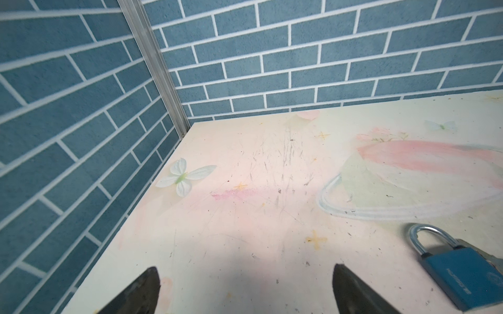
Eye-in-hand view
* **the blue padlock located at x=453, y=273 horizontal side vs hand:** right
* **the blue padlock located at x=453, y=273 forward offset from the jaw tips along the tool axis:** 3.7 centimeters
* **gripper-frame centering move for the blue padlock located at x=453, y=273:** right by 18.5 centimeters, then down by 5.5 centimeters
